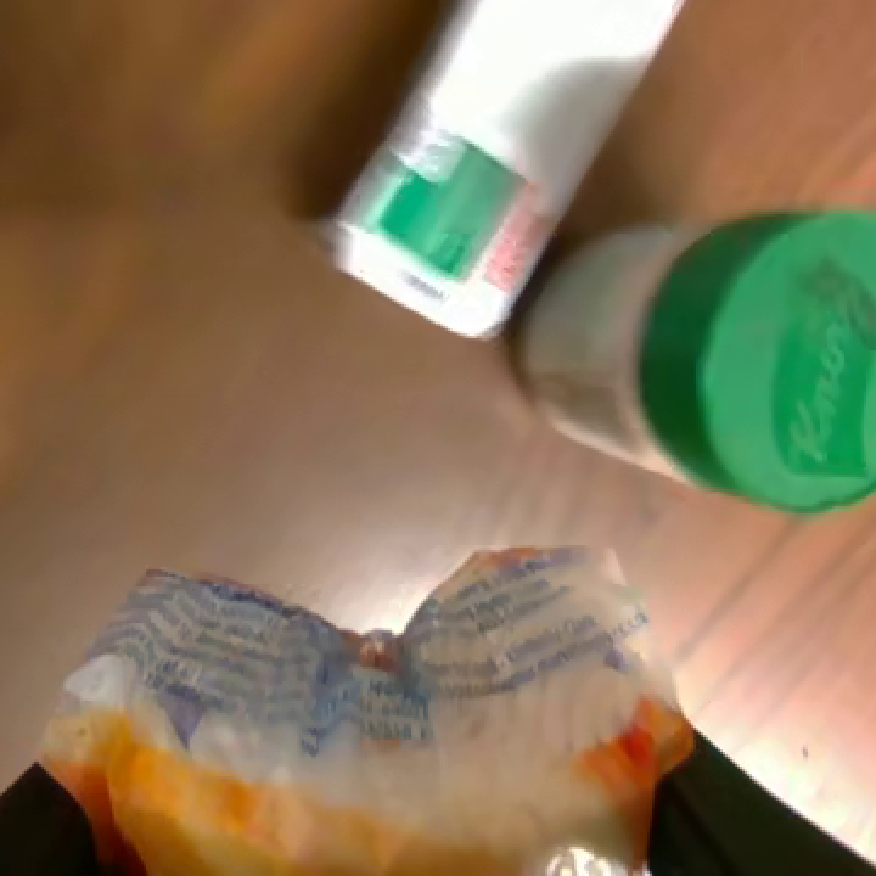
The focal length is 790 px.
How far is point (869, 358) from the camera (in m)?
0.163
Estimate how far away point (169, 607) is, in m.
0.076
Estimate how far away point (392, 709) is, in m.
0.068
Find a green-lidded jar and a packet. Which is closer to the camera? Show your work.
Green-lidded jar: pixel (740, 341), depth ≈ 15.4 cm
Packet: pixel (276, 743), depth ≈ 6.5 cm
Compare the depths: 6.5 < 15.4
Answer: packet
